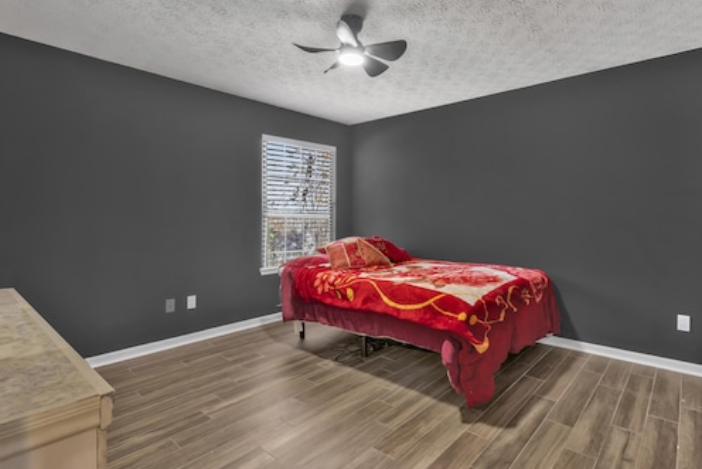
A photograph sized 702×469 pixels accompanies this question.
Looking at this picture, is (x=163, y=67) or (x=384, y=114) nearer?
(x=163, y=67)

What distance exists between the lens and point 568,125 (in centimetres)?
330

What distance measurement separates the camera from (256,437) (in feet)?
7.09

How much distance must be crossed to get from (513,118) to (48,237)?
4333 mm

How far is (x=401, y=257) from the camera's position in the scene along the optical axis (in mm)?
4167

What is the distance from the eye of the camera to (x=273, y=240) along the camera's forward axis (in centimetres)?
449

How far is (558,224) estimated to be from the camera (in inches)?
133

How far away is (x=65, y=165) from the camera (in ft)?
10.2

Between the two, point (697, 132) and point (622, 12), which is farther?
point (697, 132)

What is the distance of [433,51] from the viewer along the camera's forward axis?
2843 millimetres

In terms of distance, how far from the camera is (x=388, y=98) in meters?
4.04

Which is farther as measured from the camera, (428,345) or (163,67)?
(163,67)

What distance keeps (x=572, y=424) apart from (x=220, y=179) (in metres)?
3.73

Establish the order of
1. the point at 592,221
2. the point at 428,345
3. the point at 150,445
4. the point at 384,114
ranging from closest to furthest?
1. the point at 150,445
2. the point at 428,345
3. the point at 592,221
4. the point at 384,114

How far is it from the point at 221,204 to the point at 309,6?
7.73 feet

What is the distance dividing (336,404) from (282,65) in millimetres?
2773

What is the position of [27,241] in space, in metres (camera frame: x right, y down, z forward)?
(-2.45, 0.04, 2.97)

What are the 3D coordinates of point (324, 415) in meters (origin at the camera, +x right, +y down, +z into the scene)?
(-0.15, 1.14, 2.35)

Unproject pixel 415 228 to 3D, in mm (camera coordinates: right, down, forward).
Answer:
(851, -83, 4612)

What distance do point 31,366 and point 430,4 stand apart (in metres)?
2.51

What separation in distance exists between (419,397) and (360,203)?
3161mm

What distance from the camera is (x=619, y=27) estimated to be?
2350mm

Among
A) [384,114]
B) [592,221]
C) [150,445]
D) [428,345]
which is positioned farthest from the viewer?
[384,114]
